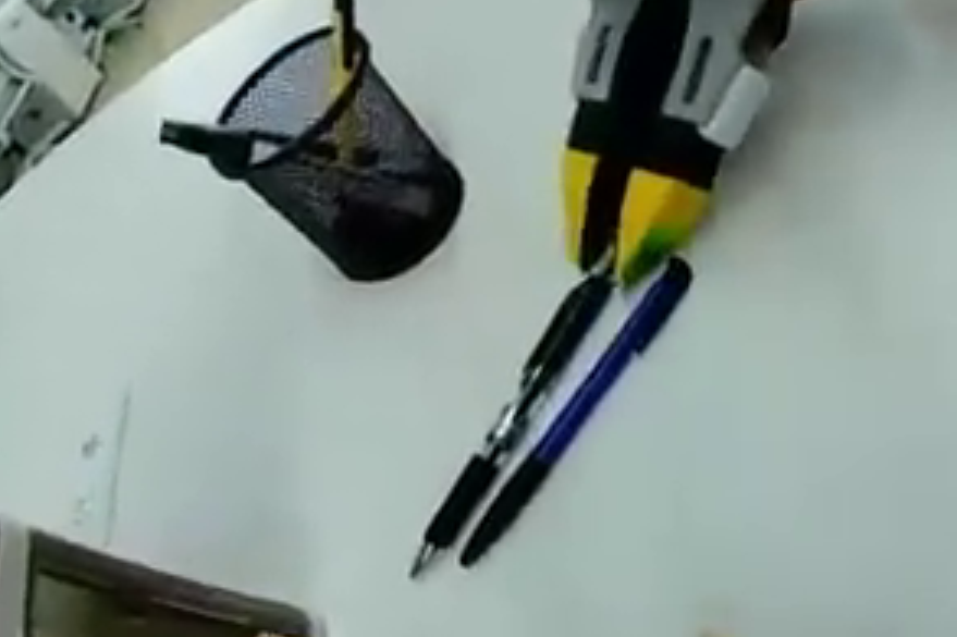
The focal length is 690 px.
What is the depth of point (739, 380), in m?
0.237
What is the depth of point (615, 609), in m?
0.219
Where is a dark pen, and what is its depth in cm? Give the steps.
Pixel: (671, 282)
Edge pixels: (466, 567), (685, 266)
Size in the image = √((685 - 466)² + (567 - 266)²) = 372 px
Real size ≈ 14.2 cm
Depth = focal length × real size / size in the image = 690 × 14.2 / 372 = 26.3 cm
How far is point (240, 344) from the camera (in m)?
0.372
